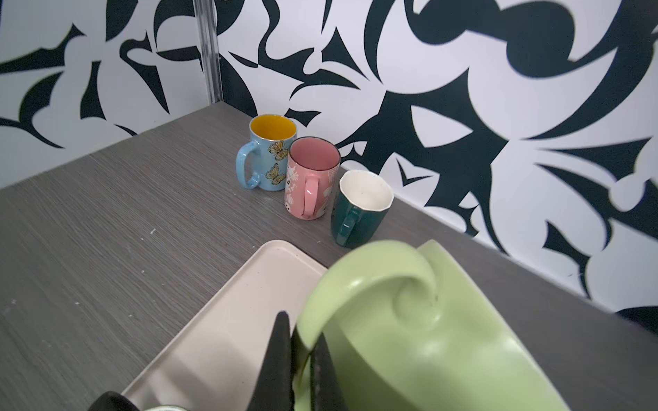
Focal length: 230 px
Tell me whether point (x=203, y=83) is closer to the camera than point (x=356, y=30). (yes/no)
no
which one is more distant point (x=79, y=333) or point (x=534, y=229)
point (x=534, y=229)
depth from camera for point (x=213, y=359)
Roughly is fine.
268 millimetres
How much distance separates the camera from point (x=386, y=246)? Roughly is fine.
87 millimetres
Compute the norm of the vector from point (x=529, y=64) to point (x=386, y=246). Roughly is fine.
447 millimetres
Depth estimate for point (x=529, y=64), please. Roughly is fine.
372 millimetres
